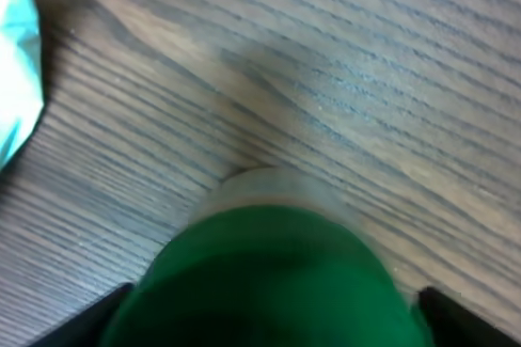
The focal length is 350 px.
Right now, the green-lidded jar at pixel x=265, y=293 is 3 cm from the gripper tips.
